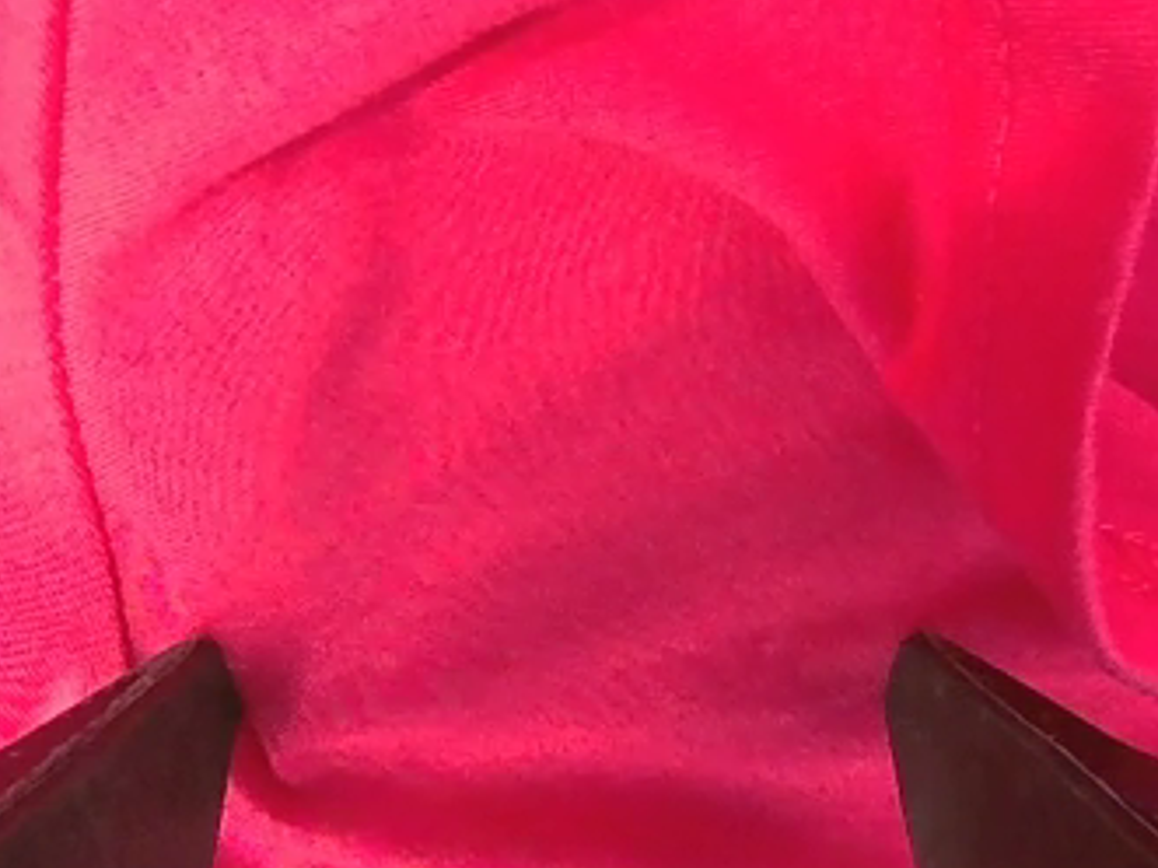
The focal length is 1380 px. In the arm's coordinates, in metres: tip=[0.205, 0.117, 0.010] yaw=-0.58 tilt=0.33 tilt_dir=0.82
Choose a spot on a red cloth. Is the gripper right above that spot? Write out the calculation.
Red cloth: at (561, 190)
Going straight down, the gripper lands at: (546, 666)
Offset right in the picture ~ 0.002 m
Offset up in the picture ~ 0.054 m
Picture right, in the arm's axes = (cos(yaw), sin(yaw)) = (cos(-0.58), sin(-0.58)) = (0.836, -0.548)
Picture up, in the arm's axes = (-sin(yaw), cos(yaw)) = (0.548, 0.836)
Move = offset right * picture right + offset up * picture up = 0.002 * (0.836, -0.548) + 0.054 * (0.548, 0.836) = (0.031, 0.044) m
Goal = tip + move = (0.205, 0.117) + (0.031, 0.044) = (0.236, 0.161) m
Distance to move = sqrt(0.031**2 + 0.044**2) = 0.054 m
Lined up (within 0.02 m)? 0.054 >= 0.02, so no
